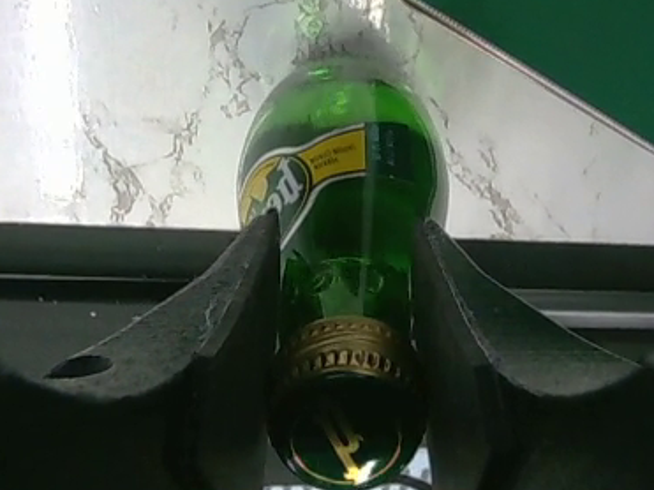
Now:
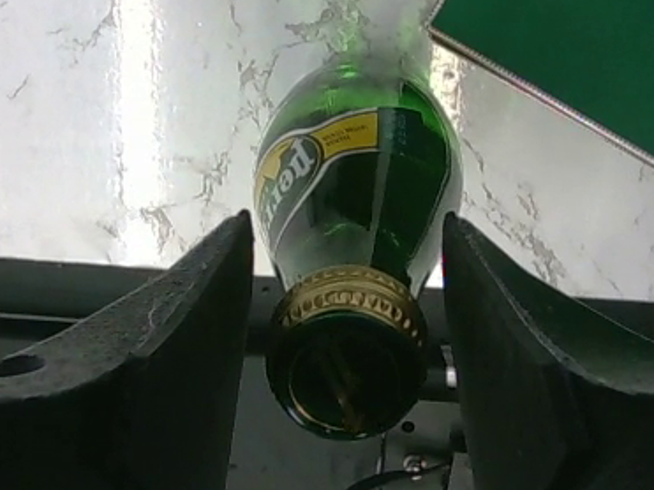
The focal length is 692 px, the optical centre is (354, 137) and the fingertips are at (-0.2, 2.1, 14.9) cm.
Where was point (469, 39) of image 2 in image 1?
[442, 5]
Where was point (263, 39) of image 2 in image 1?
[233, 0]
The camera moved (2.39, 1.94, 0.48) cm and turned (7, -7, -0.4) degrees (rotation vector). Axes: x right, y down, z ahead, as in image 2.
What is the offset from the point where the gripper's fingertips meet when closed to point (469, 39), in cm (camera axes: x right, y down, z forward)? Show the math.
In image 1: (442, 5)
Lens distortion: small
With the camera's turn undone = (442, 5) rotated by (-7, 7, 0.4) degrees = (528, 90)
Shift in x = 528 - 469 = 59 px
Pixels from centre = 528 - 354 = 174 px
Depth = (focal length * move right - pixels from centre * move ahead) / shift = (692 * 2.39 - 174 * 0.48) / 59 = (1653.88 - 83.52) / 59 = 1570.36 / 59 = 26.6 cm
Right of the camera = (x - centre x) * depth / focal length = (469 - 354) * 26.6 / 692 = 4.4 cm
Down from the camera = (y - centre y) * depth / focal length = (39 - 137) * 26.6 / 692 = -3.8 cm
From the fingertips = (right, down, depth) - fingertips = (4.4, -3.8, 26.6) - (-0.2, 2.1, 14.9) = (4.6, -5.9, 11.7) cm
Between the fingers? no
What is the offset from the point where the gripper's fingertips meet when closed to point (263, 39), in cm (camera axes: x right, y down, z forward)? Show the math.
In image 1: (233, 0)
Lens distortion: small
With the camera's turn undone = (233, 0) rotated by (-7, 7, 0.4) degrees = (321, 87)
Shift in x = 321 - 263 = 58 px
Pixels from centre = 321 - 354 = -33 px
Depth = (focal length * move right - pixels from centre * move ahead) / shift = (692 * 2.39 - (-33) * 0.48) / 58 = (1653.88 - (-15.84)) / 58 = 1669.72 / 58 = 28.8 cm
Right of the camera = (x - centre x) * depth / focal length = (263 - 354) * 28.8 / 692 = -3.8 cm
Down from the camera = (y - centre y) * depth / focal length = (39 - 137) * 28.8 / 692 = -4.1 cm
From the fingertips = (right, down, depth) - fingertips = (-3.8, -4.1, 28.8) - (-0.2, 2.1, 14.9) = (-3.6, -6.2, 13.9) cm
Between the fingers? no
